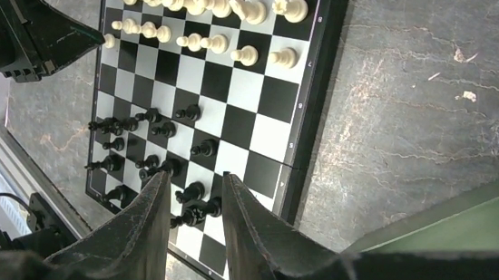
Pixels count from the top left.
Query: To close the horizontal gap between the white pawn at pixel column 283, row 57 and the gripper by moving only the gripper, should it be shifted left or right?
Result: right
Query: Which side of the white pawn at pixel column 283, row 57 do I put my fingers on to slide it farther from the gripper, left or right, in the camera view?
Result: left
